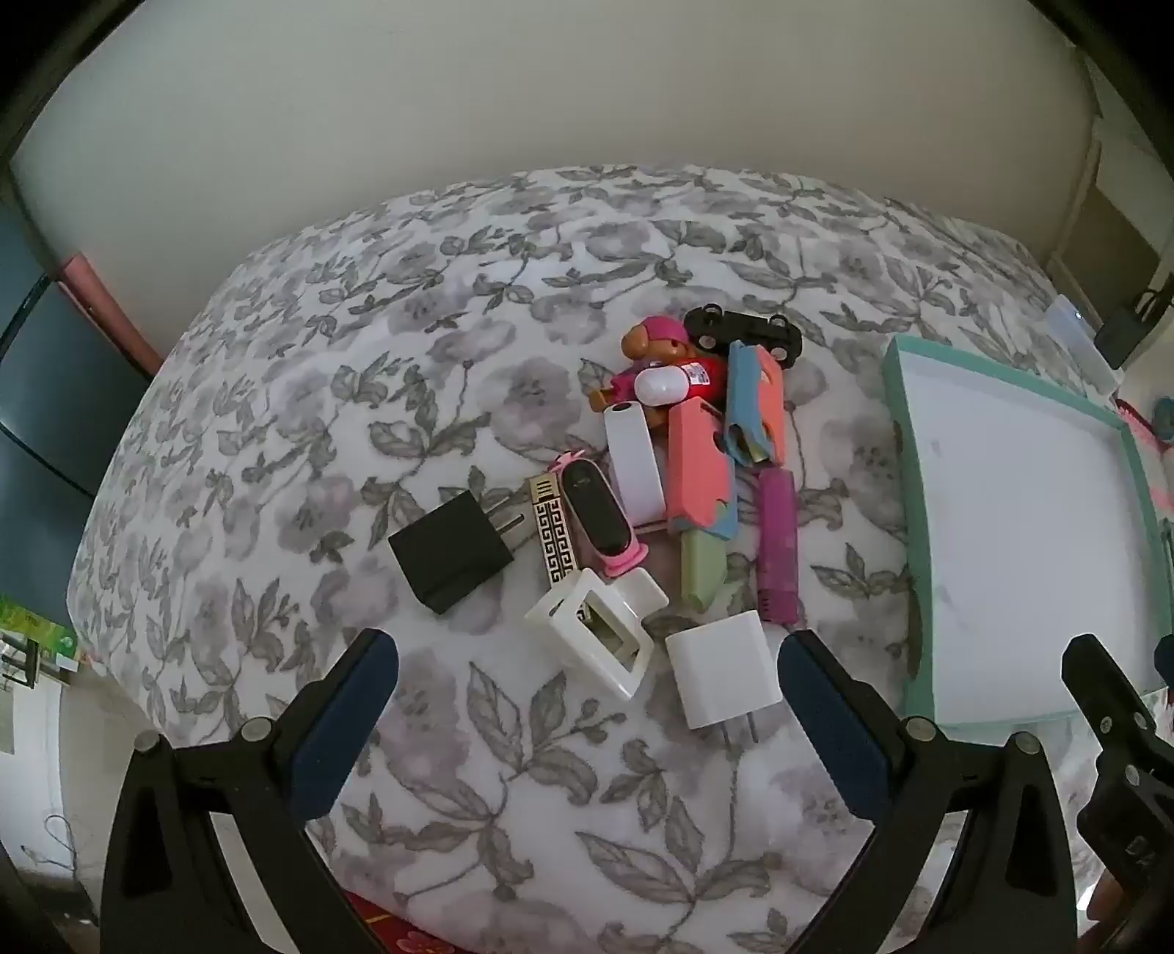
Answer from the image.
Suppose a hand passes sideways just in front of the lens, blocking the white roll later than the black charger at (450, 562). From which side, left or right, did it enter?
left

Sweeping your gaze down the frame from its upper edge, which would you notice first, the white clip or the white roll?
the white roll

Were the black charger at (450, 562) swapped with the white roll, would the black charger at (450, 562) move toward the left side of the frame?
no

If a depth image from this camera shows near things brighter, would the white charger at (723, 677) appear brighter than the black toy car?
yes

